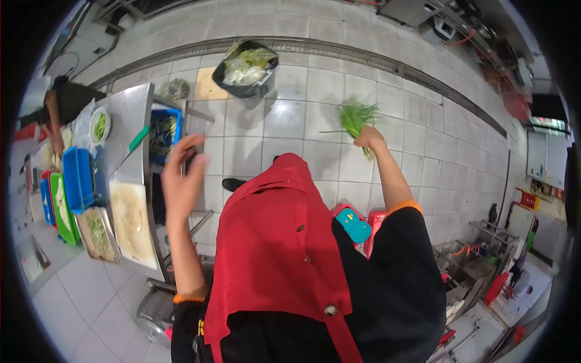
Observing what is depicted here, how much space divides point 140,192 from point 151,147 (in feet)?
1.289

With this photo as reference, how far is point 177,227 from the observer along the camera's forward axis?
274mm

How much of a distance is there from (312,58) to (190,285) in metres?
1.628

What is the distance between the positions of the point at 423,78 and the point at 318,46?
43.70 inches

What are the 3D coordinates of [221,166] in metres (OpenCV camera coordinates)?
(-0.567, -0.174, 1.356)

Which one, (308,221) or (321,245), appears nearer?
(321,245)

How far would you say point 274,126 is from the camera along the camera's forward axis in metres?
1.321

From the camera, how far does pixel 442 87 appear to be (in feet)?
4.326

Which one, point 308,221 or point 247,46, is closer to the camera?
point 308,221

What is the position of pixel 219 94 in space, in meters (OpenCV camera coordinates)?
(-0.591, -0.737, 1.231)

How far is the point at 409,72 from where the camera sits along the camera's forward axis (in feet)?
4.272

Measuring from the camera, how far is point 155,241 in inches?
21.84

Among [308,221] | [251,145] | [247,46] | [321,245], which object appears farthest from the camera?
[251,145]

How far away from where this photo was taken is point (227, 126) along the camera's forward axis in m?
1.299

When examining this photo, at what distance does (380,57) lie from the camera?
1.278 metres

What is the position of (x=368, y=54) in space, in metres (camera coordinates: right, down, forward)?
(0.671, -1.221, 1.273)

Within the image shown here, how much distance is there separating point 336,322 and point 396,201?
13.05 inches

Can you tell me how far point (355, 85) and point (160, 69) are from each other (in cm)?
177.0

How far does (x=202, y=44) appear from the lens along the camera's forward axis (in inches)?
43.76

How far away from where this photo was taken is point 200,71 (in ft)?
3.834

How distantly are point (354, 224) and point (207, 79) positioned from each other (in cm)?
164.4

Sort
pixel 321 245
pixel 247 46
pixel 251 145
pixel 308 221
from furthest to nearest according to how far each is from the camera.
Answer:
1. pixel 251 145
2. pixel 247 46
3. pixel 308 221
4. pixel 321 245
